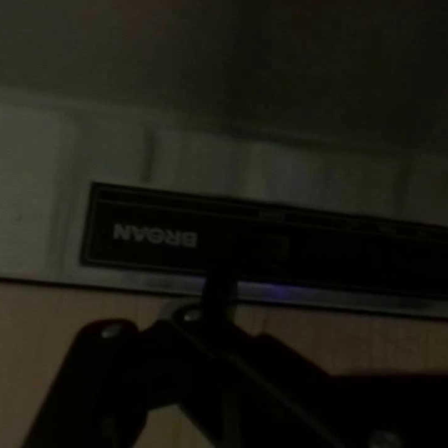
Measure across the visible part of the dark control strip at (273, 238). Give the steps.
True size: about 3.0 cm
Endpoints: (269, 283), (277, 204)
Apparent size = sqrt((277 - 269)^2 + (283 - 204)^2) = 79 px
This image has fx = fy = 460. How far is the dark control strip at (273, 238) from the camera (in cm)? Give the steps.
Distance = focal length * true size / apparent size = 460 * 3.0 / 79 = 17.5 cm
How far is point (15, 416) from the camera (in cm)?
15.3
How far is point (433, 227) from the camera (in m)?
0.18
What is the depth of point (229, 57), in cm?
14.5
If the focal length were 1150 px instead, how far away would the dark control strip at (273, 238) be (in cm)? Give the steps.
Distance = focal length * true size / apparent size = 1150 * 3.0 / 79 = 43.7 cm
